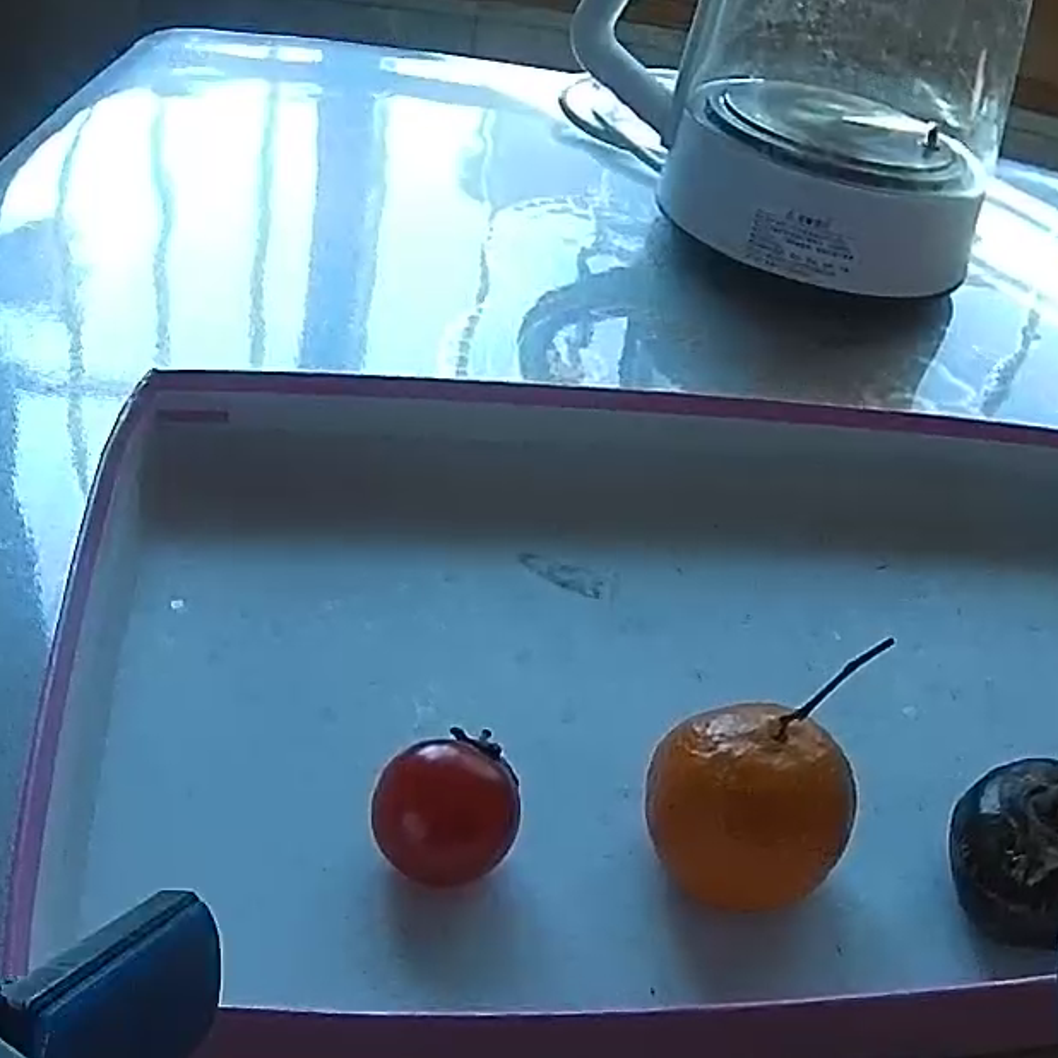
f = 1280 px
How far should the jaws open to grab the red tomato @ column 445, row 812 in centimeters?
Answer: In reality, the red tomato @ column 445, row 812 is 2.9 cm wide.
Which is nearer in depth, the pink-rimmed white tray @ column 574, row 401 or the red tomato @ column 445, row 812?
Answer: From the camera's viewpoint, the closer of the pink-rimmed white tray @ column 574, row 401 and the red tomato @ column 445, row 812 is the red tomato.
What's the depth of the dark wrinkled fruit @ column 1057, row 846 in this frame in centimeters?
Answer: The image puts the dark wrinkled fruit @ column 1057, row 846 at a depth of 25.2 cm.
